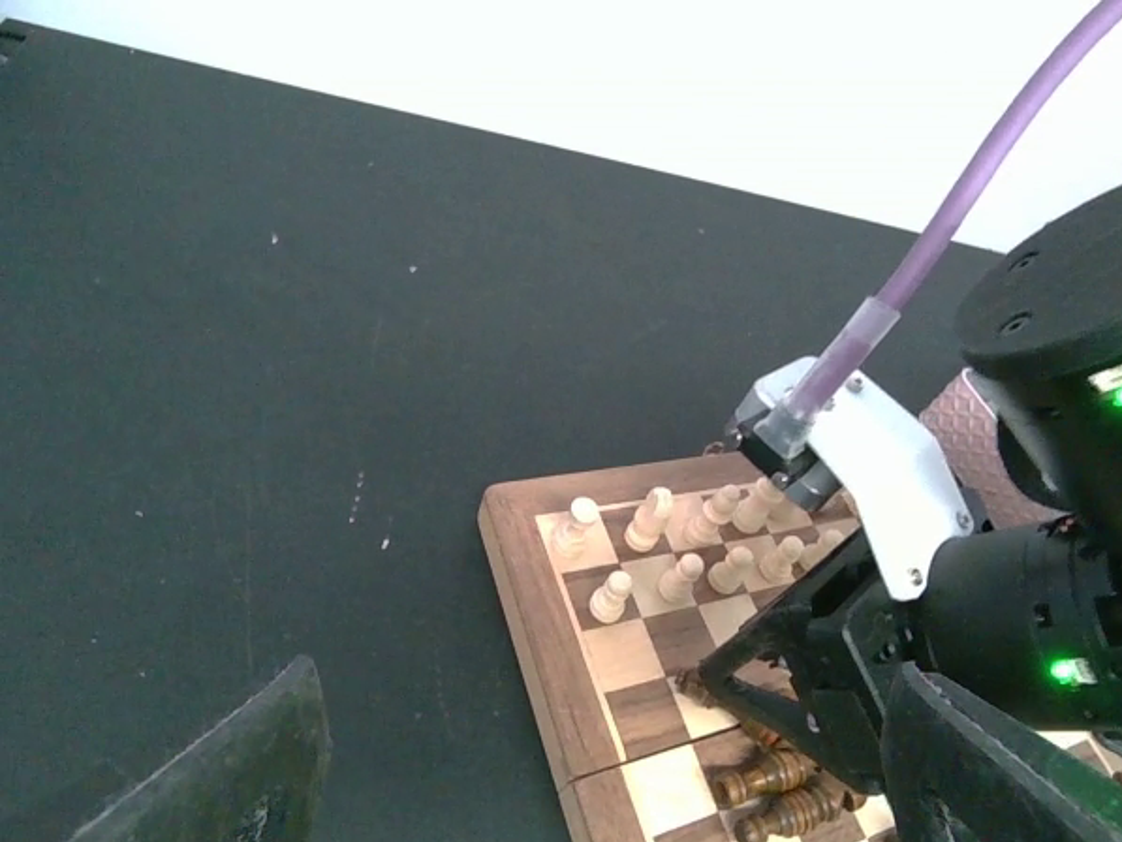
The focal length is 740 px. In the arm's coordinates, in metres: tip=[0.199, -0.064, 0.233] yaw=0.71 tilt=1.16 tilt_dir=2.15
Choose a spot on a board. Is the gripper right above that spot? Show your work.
Board: at (632, 747)
Where the gripper would land: below the picture
Gap right in the picture: about 0.073 m
Gap up in the picture: about 0.066 m
Picture right, in the arm's axes = (cos(yaw), sin(yaw)) = (cos(0.71), sin(0.71)) = (0.758, 0.652)
Picture up, in the arm's axes = (-sin(yaw), cos(yaw)) = (-0.652, 0.758)
Move = gap right * picture right + gap up * picture up = 0.073 * (0.758, 0.652) + 0.066 * (-0.652, 0.758) = (0.012, 0.098) m
New position = tip + move = (0.199, -0.064) + (0.012, 0.098) = (0.211, 0.034) m
Distance to move = sqrt(0.012^2 + 0.098^2) = 0.099 m
Lined up (within 0.02 m)? 0.099 >= 0.02, so no
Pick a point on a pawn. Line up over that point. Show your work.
Pawn: at (728, 574)
Where the gripper would land: below the picture
Gap right in the picture: about 0.118 m
Gap up in the picture: about 0.149 m
Picture right, in the arm's axes = (cos(yaw), sin(yaw)) = (cos(0.71), sin(0.71)) = (0.758, 0.652)
Picture up, in the arm's axes = (-sin(yaw), cos(yaw)) = (-0.652, 0.758)
Move = gap right * picture right + gap up * picture up = 0.118 * (0.758, 0.652) + 0.149 * (-0.652, 0.758) = (-0.008, 0.190) m
New position = tip + move = (0.199, -0.064) + (-0.008, 0.190) = (0.191, 0.126) m
Distance to move = sqrt((-0.008)^2 + 0.190^2) = 0.190 m
Lined up before the move (within 0.02 m)? 0.190 >= 0.02, so no
